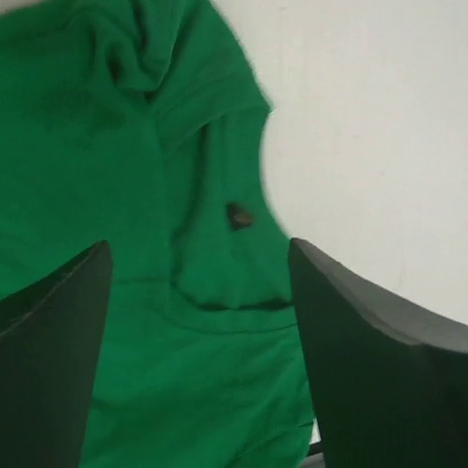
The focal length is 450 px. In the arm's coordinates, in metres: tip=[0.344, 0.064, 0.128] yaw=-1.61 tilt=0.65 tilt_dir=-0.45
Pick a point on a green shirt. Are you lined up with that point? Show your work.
Green shirt: pixel (99, 112)
Spot straight below the gripper: (146, 177)
Gap right in the picture ≈ -0.023 m
Gap up in the picture ≈ 0.036 m
Picture right, in the arm's axes = (cos(yaw), sin(yaw)) = (cos(-1.61), sin(-1.61)) = (-0.039, -0.999)
Picture up, in the arm's axes = (-sin(yaw), cos(yaw)) = (0.999, -0.039)
Move = gap right × picture right + gap up × picture up = -0.023 × (-0.039, -0.999) + 0.036 × (0.999, -0.039) = (0.037, 0.022) m
Goal = tip + move = (0.344, 0.064) + (0.037, 0.022) = (0.381, 0.086) m
Distance to move = √(0.037² + 0.022²) = 0.043 m
Lined up (within 0.02 m)? 0.043 ≥ 0.02, so no
